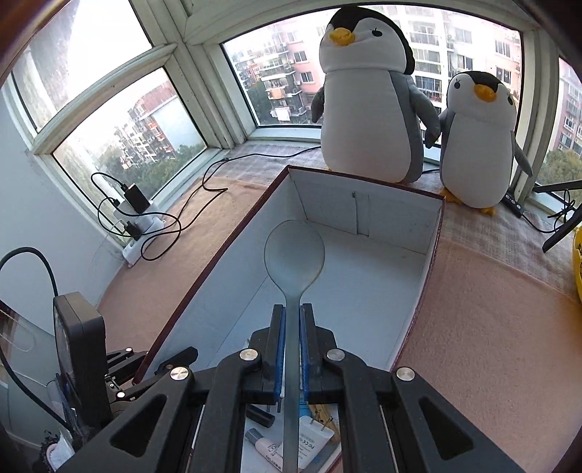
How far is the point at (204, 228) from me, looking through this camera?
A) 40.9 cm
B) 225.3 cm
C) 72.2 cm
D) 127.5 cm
A)
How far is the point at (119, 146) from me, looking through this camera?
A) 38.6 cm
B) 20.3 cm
A)
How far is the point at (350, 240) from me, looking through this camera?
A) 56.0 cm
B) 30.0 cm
B)
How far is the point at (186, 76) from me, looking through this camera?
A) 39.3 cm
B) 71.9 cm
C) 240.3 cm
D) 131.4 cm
A)
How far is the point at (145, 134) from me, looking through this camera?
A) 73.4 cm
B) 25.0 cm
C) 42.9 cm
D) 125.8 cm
C)
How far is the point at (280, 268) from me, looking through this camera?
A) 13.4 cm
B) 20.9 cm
A)
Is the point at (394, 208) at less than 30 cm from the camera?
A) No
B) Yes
B)
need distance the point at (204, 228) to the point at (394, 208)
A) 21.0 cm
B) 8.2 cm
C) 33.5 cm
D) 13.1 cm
C)
